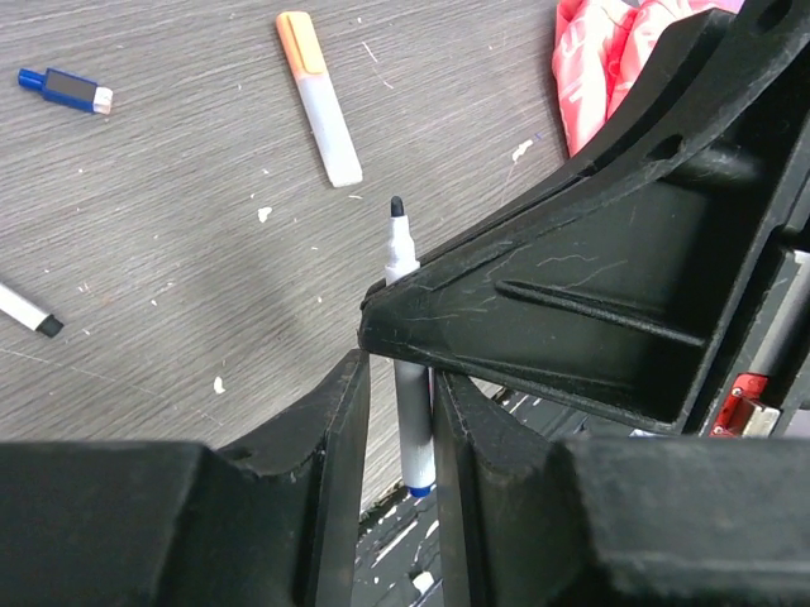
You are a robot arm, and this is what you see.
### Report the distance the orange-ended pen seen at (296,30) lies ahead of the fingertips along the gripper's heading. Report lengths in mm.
Roughly 254 millimetres.

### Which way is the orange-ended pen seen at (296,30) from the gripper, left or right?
It's left for the orange-ended pen seen at (296,30).

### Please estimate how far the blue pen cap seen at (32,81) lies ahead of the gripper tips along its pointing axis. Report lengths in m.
I'd say 0.161 metres.

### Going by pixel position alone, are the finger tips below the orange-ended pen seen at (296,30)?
Yes.

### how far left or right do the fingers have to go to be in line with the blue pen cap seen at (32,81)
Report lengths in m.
0.186 metres to the left, more or less.

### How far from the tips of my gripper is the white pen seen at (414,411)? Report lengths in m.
Around 0.019 metres to the white pen seen at (414,411).

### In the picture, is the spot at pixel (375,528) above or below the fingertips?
The spot at pixel (375,528) appears below the fingertips in the picture.

